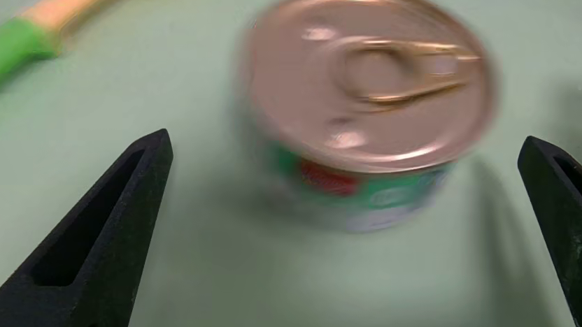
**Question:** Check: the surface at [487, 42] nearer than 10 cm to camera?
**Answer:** No.

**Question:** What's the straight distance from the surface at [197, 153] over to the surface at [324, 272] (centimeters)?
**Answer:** Somewhere around 4.1 cm.

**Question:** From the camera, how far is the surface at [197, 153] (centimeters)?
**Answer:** Maybe 10.8 cm.

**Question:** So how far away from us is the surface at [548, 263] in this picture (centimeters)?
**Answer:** Depth: 9.6 cm.

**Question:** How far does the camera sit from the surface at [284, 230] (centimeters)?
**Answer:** Approximately 9.9 cm.

